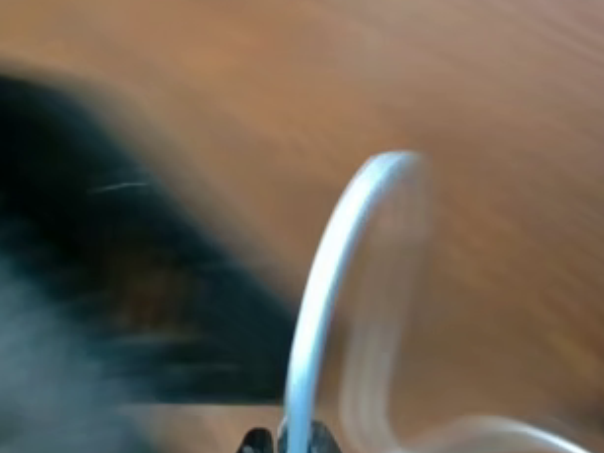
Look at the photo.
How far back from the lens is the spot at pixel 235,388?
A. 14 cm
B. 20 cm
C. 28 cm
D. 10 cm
D. 10 cm
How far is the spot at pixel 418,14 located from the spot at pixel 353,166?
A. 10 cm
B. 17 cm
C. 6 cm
B. 17 cm
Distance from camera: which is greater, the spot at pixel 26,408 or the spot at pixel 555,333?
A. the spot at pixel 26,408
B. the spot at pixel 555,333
B. the spot at pixel 555,333
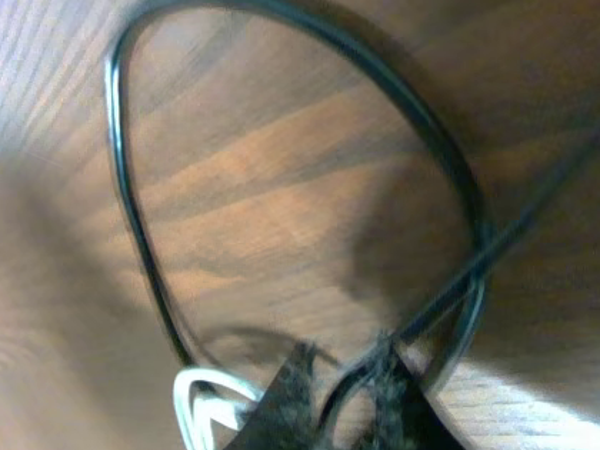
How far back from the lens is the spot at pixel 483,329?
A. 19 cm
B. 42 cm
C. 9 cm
C. 9 cm
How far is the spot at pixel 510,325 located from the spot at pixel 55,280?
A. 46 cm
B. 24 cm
B. 24 cm
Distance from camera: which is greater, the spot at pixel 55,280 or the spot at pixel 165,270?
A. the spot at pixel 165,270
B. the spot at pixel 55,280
B. the spot at pixel 55,280
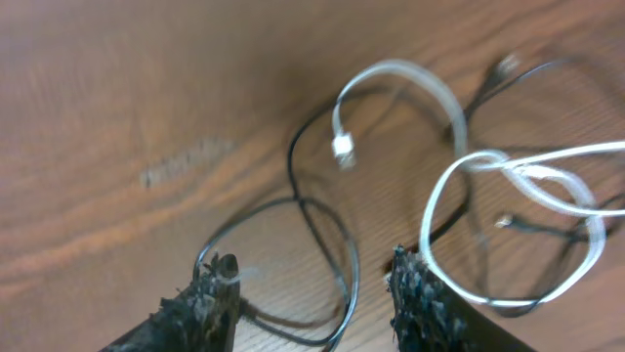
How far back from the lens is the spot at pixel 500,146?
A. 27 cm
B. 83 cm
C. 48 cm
A. 27 cm
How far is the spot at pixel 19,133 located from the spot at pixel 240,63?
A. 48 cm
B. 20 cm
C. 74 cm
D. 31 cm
B. 20 cm
